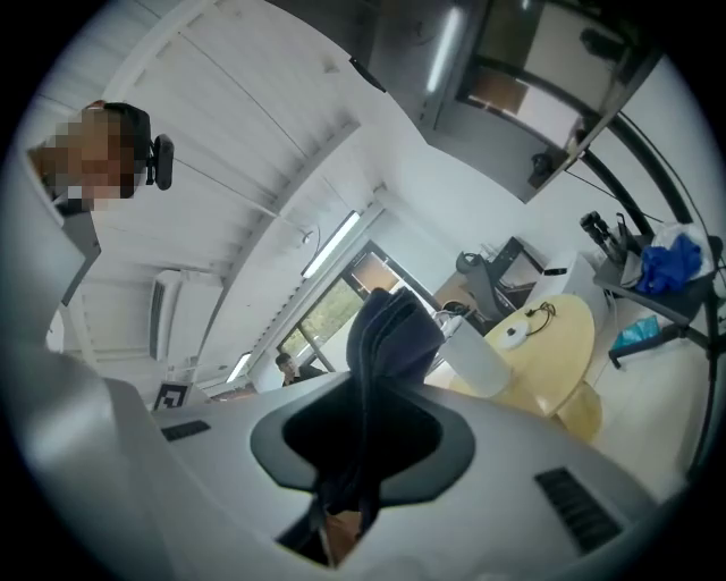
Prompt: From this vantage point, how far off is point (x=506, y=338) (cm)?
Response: approx. 52.7 centimeters

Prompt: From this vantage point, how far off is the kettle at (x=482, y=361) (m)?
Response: approx. 0.402 meters

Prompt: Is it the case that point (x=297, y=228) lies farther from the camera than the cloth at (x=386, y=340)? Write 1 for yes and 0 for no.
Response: 1

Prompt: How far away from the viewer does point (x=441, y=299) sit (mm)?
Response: approx. 2431 millimeters

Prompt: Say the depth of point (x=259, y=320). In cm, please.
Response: approx. 301.2 centimeters

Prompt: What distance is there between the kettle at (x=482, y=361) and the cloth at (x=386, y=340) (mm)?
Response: approx. 468 millimeters

